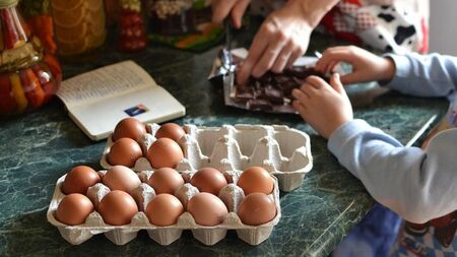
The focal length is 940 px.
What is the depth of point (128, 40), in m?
1.412
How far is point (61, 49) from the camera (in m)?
1.374
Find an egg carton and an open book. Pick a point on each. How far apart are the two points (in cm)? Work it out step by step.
Egg carton: pixel (162, 232), depth ≈ 101.4 cm
Open book: pixel (116, 99), depth ≈ 127.8 cm
Difference across the image ≈ 17.2 cm
Depth difference = 127.8 − 101.4 = 26.4 cm
Total distance = √(difference across the image² + depth difference²) = √(17.2² + 26.4²) = 31.5 cm
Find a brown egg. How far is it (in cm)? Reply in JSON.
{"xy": [118, 208], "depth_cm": 101.0}
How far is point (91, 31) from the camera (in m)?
1.375
